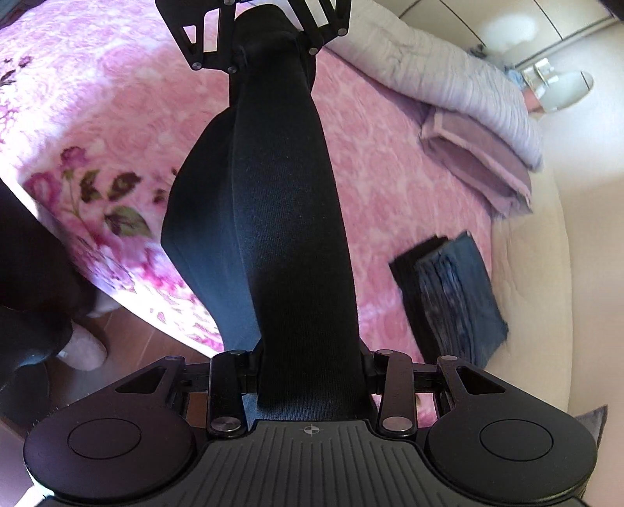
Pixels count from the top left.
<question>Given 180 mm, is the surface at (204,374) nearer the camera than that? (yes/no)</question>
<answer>Yes</answer>
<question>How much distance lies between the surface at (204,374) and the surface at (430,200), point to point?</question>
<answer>Around 713 mm.</answer>
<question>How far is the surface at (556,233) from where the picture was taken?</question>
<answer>I'd say 698 mm.</answer>
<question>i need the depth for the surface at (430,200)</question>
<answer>The surface at (430,200) sits about 677 mm away.</answer>
